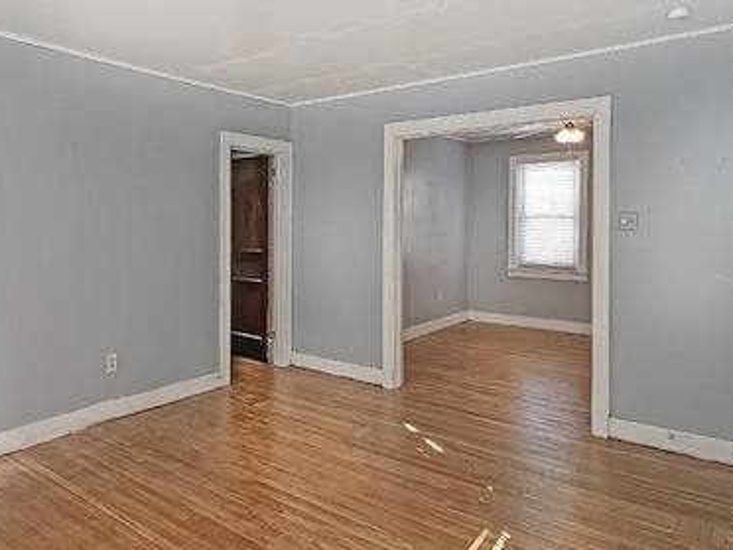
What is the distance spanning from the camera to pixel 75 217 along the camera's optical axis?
11.9 ft

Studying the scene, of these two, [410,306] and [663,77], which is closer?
[663,77]

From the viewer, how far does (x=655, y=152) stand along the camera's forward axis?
385 cm

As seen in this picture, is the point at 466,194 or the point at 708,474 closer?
the point at 708,474

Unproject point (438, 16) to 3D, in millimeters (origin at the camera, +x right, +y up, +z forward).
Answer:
(379, 1412, 3123)

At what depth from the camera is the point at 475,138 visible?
7783 millimetres

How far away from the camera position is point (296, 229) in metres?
5.47

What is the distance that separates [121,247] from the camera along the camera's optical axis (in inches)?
156

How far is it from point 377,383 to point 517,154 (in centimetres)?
413

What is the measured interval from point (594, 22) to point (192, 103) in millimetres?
2865

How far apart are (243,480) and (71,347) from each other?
1.50 metres

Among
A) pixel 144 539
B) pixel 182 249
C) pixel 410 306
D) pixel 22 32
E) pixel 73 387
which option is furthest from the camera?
pixel 410 306

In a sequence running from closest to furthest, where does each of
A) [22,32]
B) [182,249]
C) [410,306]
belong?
[22,32] < [182,249] < [410,306]

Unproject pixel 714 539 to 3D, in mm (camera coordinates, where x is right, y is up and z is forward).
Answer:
(1508, -1150, 2934)

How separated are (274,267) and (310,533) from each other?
3080 millimetres

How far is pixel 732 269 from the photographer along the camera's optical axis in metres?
3.70

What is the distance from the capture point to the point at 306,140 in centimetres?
532

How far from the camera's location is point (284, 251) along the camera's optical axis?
5.46 meters

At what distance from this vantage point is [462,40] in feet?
11.8

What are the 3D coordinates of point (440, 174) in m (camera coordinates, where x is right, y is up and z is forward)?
(0.90, 1.31, 7.54)

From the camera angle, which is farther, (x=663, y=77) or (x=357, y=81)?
(x=357, y=81)

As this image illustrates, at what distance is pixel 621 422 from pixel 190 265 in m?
3.21

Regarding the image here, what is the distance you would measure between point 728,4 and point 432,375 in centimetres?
353
